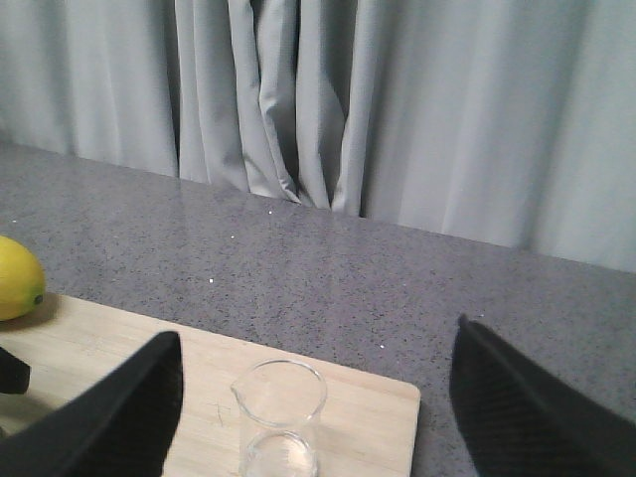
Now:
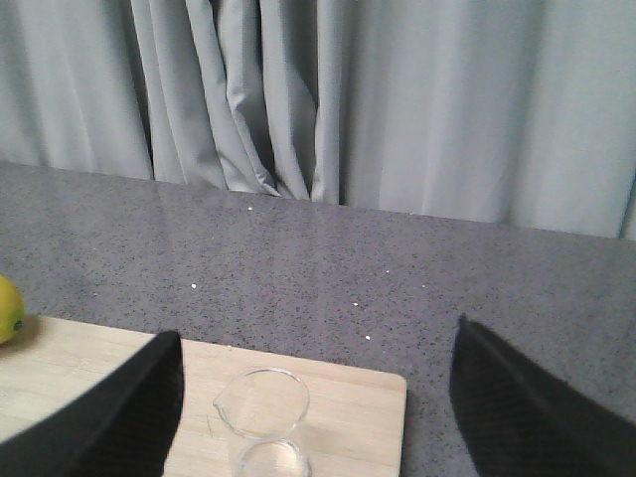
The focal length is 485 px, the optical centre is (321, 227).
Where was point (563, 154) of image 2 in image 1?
[590, 184]
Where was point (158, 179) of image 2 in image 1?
[182, 176]
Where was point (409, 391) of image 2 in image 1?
[422, 402]
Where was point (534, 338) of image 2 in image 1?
[551, 363]
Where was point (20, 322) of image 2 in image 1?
[40, 297]
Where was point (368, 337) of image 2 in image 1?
[382, 346]
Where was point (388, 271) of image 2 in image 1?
[405, 285]
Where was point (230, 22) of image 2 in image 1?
[269, 28]
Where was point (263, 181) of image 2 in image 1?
[286, 187]
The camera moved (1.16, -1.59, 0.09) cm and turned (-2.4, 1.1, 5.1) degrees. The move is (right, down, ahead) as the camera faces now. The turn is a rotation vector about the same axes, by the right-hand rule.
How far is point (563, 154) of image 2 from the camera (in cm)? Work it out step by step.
In image 1: (590, 184)
Lens distortion: small
With the camera's turn undone = (590, 184) rotated by (2.4, -1.1, -5.1) degrees = (574, 141)
Parallax in y = 141 - 154 = -13 px
Pixels from centre = 141 - 227 = -86 px
Depth = (focal length × move down - pixels from centre × move ahead) / parallax = (485 × (-1.59) - (-86) × 0.09) / (-13) = (-771.15 - (-7.74)) / (-13) = -763.41 / (-13) = 58.7 cm
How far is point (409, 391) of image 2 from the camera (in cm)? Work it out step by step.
In image 1: (422, 402)
Lens distortion: small
With the camera's turn undone = (422, 402) rotated by (2.4, -1.1, -5.1) degrees = (425, 370)
Parallax in y = 370 - 391 = -21 px
Pixels from centre = 370 - 227 = 143 px
Depth = (focal length × move down - pixels from centre × move ahead) / parallax = (485 × (-1.59) - 143 × 0.09) / (-21) = (-771.15 - 12.87) / (-21) = -784.02 / (-21) = 37.3 cm
